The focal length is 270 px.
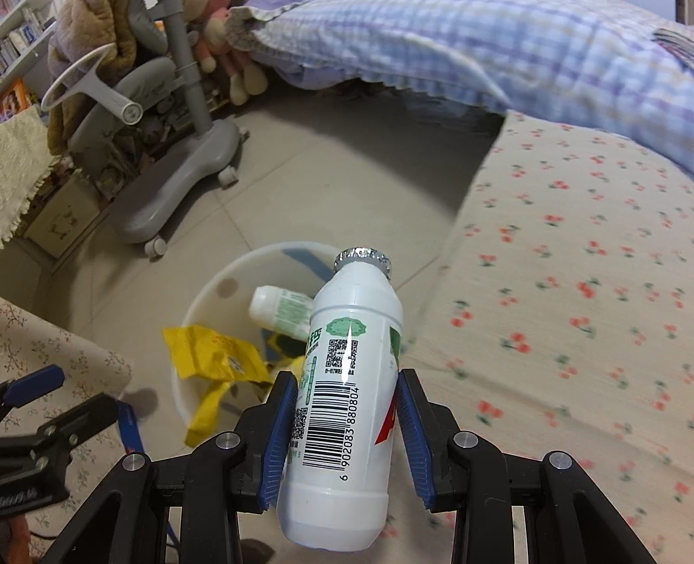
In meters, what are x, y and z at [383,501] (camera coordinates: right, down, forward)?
(0.014, 0.077, 0.083)

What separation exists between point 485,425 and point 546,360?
59 millimetres

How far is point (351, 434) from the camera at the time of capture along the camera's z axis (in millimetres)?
88

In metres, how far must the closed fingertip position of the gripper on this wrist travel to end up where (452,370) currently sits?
0.083

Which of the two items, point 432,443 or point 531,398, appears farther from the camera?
point 531,398

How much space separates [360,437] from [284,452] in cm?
2.6

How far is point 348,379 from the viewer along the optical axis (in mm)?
96

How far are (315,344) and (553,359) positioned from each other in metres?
0.155

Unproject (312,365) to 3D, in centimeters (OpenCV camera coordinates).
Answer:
(-1.1, 2.8, 10.2)

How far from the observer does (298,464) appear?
0.086m

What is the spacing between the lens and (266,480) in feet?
0.207

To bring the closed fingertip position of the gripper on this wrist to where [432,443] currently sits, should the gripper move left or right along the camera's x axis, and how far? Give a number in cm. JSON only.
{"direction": "right", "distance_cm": 2.4}

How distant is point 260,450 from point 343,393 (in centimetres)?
3.5

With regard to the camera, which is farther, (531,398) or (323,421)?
(531,398)

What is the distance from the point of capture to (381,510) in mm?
81

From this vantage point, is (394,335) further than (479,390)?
No

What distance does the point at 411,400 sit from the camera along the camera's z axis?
9.1 centimetres

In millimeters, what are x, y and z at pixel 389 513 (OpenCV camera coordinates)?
(27, 133, 132)

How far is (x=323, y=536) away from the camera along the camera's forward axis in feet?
0.230

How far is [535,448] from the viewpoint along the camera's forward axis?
0.407ft

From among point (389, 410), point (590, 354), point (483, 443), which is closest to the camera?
point (483, 443)

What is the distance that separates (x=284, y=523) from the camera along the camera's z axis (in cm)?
7.8

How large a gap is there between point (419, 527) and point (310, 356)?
127 millimetres

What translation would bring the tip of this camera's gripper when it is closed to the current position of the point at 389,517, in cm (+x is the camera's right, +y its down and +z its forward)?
(2.6, 9.9, 0.1)

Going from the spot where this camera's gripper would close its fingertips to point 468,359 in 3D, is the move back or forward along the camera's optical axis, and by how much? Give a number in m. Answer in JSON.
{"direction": "forward", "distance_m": 0.043}

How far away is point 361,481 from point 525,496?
0.053 meters

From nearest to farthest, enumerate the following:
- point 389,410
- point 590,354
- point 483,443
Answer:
point 483,443 < point 389,410 < point 590,354
